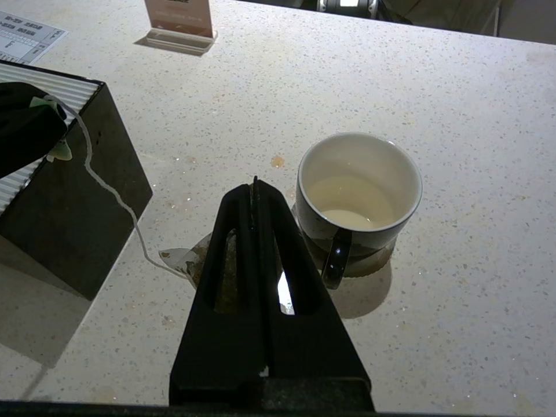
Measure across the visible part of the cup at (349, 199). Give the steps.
Actual size ~ 9.3 cm
Endpoints: (308, 150), (387, 244)
Size in pixels = sqrt((387 - 308)**2 + (244 - 150)**2) = 123 px
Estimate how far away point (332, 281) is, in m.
0.272
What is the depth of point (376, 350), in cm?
30.2
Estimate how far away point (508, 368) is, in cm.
28.5
